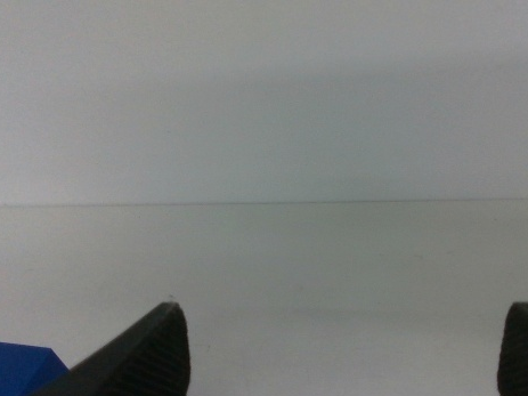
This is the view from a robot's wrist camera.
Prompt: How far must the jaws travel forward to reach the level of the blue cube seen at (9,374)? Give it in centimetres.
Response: approximately 16.1 cm

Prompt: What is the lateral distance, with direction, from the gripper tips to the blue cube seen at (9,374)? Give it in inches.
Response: left: 7.7 in

